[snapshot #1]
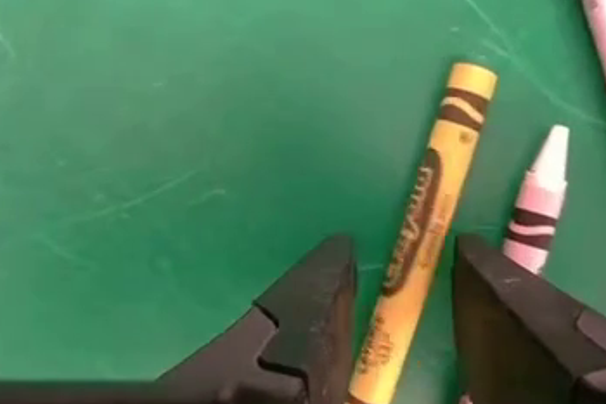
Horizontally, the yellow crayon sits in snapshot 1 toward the right.
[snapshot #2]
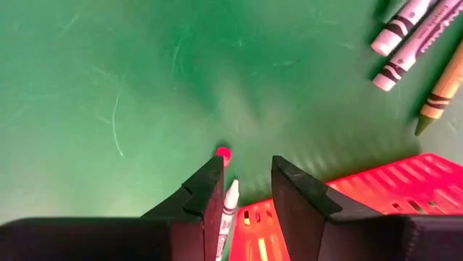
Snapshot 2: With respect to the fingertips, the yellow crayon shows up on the right side of the frame.
